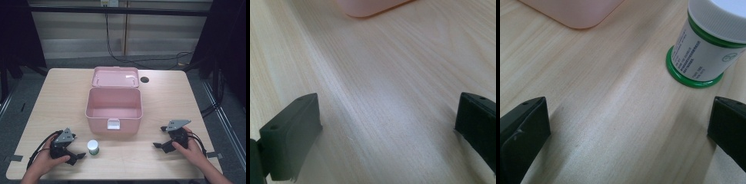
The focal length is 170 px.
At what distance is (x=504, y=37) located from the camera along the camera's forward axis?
12.3 cm

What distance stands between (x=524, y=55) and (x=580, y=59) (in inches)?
1.63

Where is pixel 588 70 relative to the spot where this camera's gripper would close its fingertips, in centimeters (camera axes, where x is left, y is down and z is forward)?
(2.7, -2.3, 0.1)

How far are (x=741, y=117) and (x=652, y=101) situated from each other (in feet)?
0.159

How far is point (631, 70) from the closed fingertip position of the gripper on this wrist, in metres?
0.023

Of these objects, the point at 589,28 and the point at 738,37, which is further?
the point at 589,28

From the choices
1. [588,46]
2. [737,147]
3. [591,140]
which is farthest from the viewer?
[588,46]

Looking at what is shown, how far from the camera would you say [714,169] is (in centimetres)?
9.2

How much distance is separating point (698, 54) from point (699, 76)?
20 mm

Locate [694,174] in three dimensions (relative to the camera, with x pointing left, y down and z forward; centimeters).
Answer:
(-3.8, 4.4, 9.0)

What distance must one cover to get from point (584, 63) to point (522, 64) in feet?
0.146

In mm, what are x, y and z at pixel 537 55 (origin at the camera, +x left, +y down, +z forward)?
(63, -27, 117)

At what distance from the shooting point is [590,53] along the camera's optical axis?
0.122 m

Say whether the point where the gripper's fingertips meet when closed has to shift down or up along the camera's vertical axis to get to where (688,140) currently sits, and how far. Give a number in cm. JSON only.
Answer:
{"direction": "down", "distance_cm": 2.0}

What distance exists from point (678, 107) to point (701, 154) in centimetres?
2.9

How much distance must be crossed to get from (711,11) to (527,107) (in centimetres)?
8.8

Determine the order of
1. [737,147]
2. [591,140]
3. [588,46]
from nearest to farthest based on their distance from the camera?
1. [737,147]
2. [591,140]
3. [588,46]

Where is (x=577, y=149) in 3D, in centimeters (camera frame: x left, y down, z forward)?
(2.6, 3.2, 9.1)

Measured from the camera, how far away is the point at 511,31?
12.6cm

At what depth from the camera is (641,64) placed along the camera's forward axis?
0.121 meters

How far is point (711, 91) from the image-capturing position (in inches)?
4.52

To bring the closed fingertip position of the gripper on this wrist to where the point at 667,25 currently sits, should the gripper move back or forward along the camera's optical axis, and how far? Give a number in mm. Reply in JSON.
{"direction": "forward", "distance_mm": 27}

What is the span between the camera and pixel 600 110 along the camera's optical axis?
4.04 inches

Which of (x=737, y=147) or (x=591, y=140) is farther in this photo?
(x=591, y=140)

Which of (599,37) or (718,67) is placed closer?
(718,67)

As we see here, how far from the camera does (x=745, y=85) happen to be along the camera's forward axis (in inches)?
4.69

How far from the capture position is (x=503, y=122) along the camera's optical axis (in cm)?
5.7
